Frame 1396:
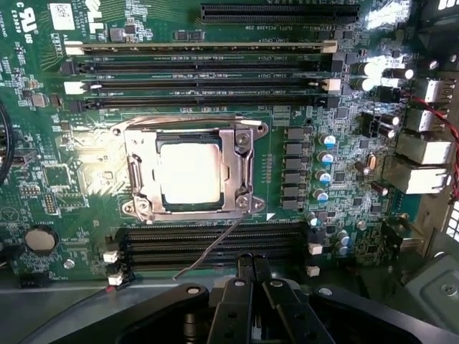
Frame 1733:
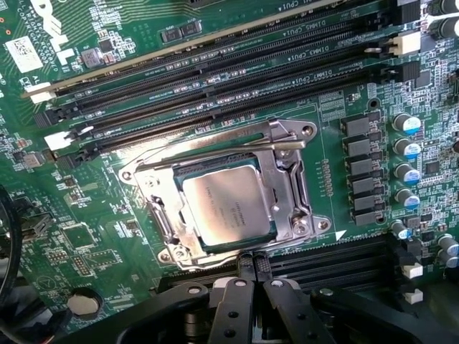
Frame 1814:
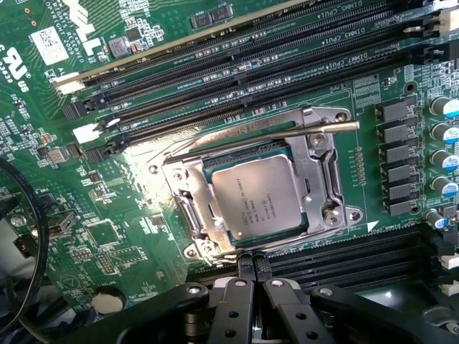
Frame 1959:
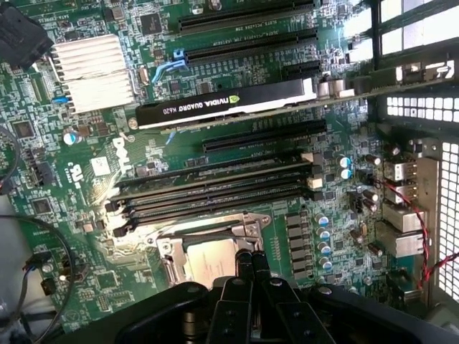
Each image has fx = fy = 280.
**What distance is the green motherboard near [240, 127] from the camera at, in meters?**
0.208 metres

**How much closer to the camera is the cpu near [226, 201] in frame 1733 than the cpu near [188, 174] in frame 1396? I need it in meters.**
0.045 metres

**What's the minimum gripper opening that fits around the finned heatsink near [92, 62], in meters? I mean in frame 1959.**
0.042 metres

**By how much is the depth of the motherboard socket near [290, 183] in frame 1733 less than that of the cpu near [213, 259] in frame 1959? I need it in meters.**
0.086 metres

